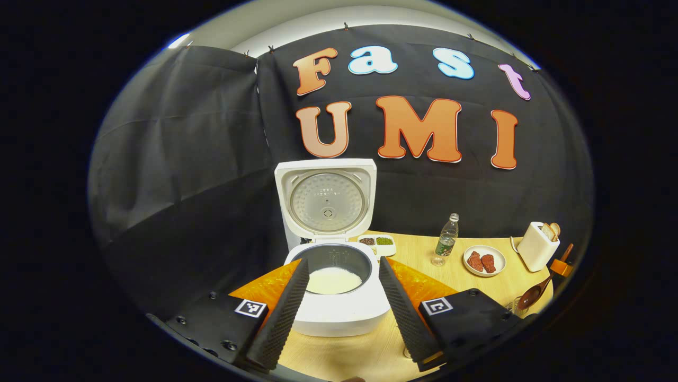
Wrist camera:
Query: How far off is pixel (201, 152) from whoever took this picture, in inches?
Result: Maybe 20.3 inches.
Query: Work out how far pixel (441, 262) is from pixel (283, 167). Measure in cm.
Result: It comes to 59.0 centimetres.
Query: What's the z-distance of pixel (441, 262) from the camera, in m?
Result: It's roughly 0.465 metres from the lens.
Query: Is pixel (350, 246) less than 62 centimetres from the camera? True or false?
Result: true
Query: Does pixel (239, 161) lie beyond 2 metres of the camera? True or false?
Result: false
